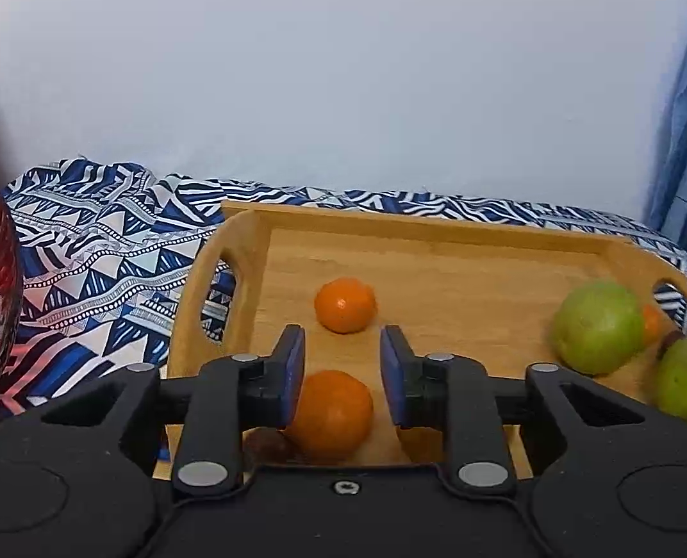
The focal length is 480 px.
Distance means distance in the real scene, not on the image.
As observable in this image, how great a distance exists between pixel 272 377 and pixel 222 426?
0.033 m

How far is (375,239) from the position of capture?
37.7 centimetres

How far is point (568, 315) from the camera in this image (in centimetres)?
25.4

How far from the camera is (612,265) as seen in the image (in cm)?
38.6

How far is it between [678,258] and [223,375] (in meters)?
0.569

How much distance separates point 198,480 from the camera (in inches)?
2.46

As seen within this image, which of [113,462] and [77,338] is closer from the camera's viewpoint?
[113,462]

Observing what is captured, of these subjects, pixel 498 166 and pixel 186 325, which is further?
pixel 498 166

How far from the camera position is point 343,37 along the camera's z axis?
46.1 cm

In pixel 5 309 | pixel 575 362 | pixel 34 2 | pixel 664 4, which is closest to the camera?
pixel 5 309

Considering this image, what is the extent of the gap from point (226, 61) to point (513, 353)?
400mm

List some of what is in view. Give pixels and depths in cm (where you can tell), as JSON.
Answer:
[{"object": "dark fruit", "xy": [265, 446]}, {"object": "wooden tray", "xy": [438, 259], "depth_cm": 36.3}]

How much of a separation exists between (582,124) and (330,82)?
0.338 metres

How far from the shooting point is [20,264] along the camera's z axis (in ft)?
0.756

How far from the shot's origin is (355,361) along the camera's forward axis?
0.263m

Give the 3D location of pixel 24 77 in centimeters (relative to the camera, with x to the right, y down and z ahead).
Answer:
(-37.0, -21.9, 42.5)

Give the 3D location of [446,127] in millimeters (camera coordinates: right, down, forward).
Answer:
(122, -176, 534)

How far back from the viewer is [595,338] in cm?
24.2
